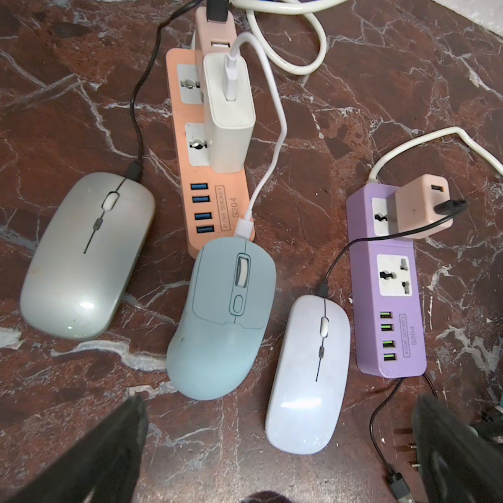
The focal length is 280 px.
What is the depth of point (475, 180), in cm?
35.4
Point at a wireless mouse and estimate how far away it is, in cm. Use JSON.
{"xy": [89, 245], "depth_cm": 18.5}
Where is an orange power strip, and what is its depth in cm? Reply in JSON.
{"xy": [215, 193], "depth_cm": 21.4}
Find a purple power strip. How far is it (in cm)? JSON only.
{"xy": [374, 304], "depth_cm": 23.6}
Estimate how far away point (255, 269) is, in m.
0.19
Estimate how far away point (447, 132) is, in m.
0.34
